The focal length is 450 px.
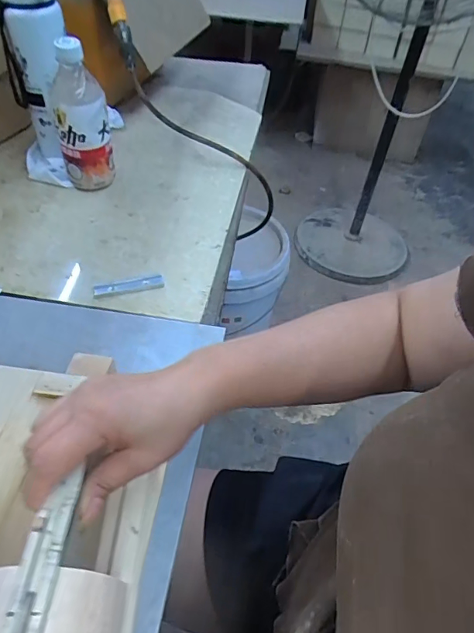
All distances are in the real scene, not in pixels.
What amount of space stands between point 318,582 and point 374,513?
0.488 ft

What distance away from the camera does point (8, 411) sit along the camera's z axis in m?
0.38

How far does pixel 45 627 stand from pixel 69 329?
0.31m

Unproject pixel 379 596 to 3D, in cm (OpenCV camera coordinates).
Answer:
(6.0, 11.8, 19.0)

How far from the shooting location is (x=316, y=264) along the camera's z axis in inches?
62.46

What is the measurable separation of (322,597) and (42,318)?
378 millimetres

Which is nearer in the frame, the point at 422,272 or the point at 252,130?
the point at 252,130

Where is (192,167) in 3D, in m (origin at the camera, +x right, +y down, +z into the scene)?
(-0.070, -0.234, 0.708)

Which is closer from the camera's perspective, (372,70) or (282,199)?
(282,199)

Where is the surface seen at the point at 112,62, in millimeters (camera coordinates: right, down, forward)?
(-190, -388, 689)

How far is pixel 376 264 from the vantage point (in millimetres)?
1623

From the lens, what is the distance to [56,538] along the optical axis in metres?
0.23

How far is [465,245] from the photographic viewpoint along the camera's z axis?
1.87 m

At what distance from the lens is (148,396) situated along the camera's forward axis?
0.27m

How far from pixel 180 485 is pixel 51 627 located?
0.529ft

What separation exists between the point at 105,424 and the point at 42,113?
55.4 centimetres

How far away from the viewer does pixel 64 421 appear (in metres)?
0.26

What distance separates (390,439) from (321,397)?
0.11 m

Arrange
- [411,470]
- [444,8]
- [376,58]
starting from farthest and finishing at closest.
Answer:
[376,58], [444,8], [411,470]

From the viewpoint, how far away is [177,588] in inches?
18.30

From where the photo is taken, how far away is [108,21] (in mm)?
667

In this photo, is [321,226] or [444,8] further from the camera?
[321,226]

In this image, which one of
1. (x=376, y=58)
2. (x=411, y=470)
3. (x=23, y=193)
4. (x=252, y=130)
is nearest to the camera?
(x=411, y=470)
